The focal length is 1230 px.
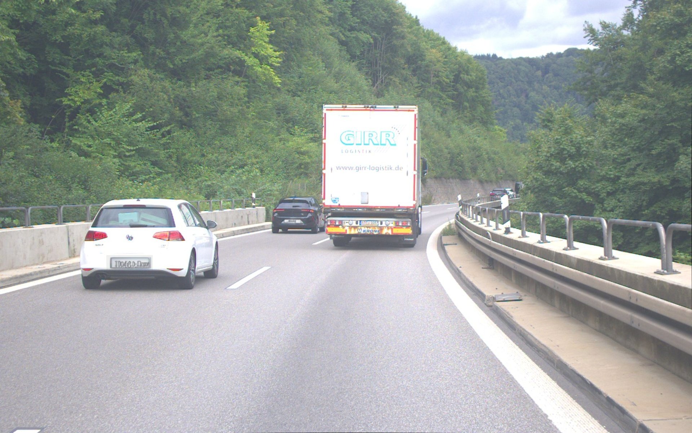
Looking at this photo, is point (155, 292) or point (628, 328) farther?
point (155, 292)

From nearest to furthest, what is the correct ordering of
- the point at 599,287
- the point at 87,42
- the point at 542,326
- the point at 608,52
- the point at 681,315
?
the point at 681,315, the point at 599,287, the point at 542,326, the point at 87,42, the point at 608,52

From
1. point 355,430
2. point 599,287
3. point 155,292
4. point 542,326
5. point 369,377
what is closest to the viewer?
point 355,430

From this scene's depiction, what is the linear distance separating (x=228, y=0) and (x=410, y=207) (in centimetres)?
4446

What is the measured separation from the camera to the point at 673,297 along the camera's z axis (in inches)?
371

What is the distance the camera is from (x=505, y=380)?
10322 millimetres

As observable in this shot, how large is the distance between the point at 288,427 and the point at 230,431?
381 millimetres

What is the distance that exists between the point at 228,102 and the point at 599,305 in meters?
62.4

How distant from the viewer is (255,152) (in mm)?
73359

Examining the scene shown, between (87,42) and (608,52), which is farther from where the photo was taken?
(608,52)

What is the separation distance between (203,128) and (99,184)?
74.0 ft

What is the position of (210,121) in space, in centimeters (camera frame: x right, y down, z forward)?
(-777, -526, 7208)

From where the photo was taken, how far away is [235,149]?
72.2 m

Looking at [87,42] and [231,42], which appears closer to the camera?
[87,42]

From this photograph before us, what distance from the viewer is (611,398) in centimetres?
875

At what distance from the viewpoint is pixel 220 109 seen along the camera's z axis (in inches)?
2964

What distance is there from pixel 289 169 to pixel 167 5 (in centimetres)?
1300

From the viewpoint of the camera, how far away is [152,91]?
65.2 metres

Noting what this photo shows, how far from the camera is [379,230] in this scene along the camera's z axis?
32.7m

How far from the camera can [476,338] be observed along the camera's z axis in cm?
1315

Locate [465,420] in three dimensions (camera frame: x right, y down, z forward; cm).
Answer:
(83, 141, 842)

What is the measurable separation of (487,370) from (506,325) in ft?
12.2

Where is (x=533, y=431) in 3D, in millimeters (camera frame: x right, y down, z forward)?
(1243, 1419, 8064)
